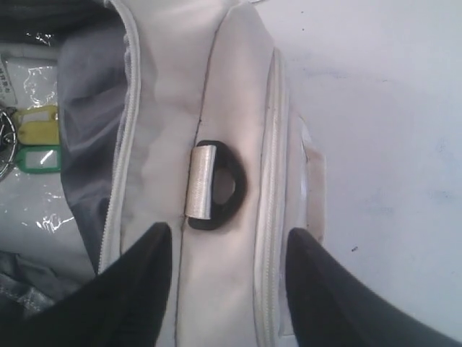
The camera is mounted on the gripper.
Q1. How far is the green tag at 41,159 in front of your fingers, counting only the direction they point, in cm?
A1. Estimated 19.3 cm.

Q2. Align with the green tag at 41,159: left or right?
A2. Going by the photo, left.

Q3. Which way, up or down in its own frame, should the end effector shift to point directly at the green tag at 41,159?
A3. It's down in the gripper's frame.

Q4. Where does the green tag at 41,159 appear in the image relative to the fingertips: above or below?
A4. The green tag at 41,159 appears above the fingertips in the image.

